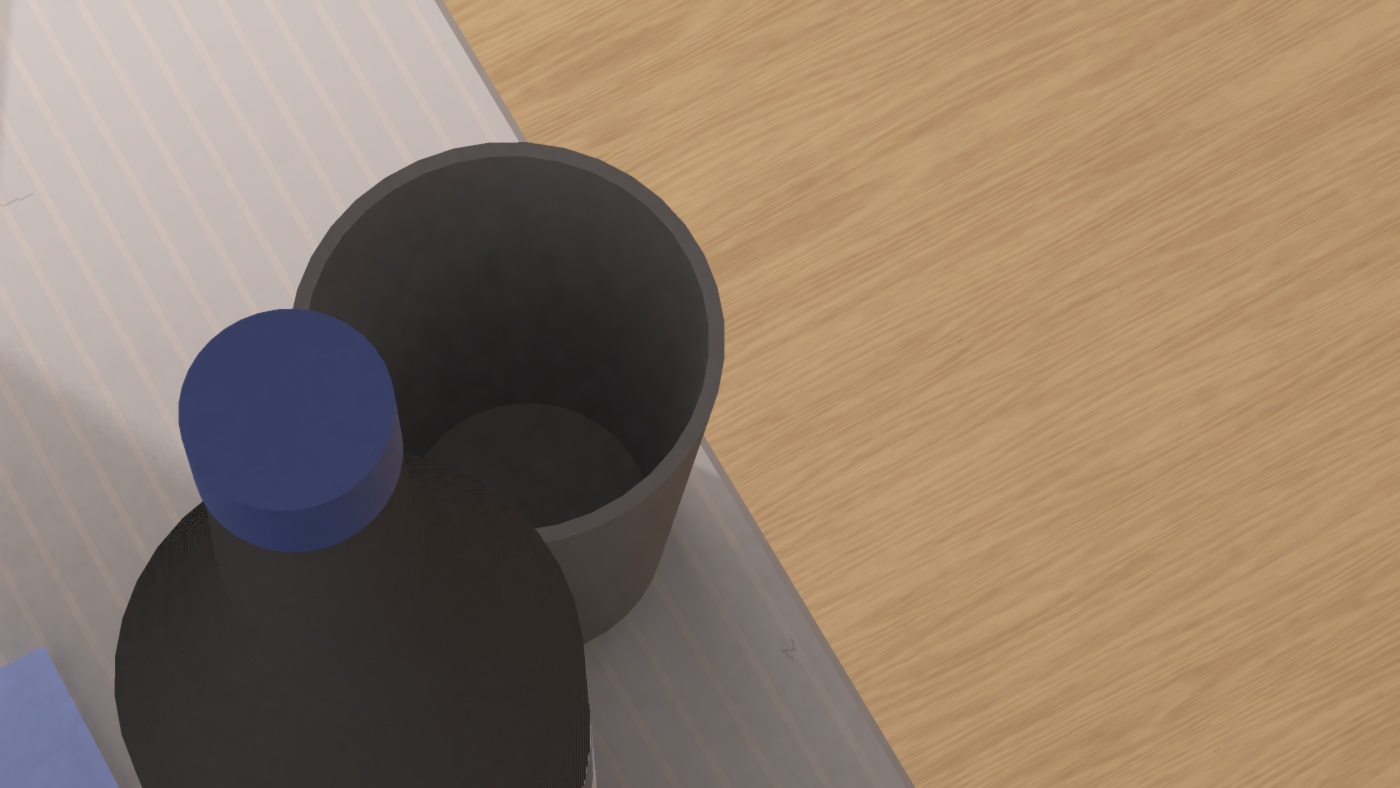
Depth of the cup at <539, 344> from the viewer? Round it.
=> about 93 centimeters
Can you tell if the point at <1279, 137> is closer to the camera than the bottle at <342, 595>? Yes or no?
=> no
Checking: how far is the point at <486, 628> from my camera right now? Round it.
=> about 71 centimeters
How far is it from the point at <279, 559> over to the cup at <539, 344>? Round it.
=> about 28 centimeters
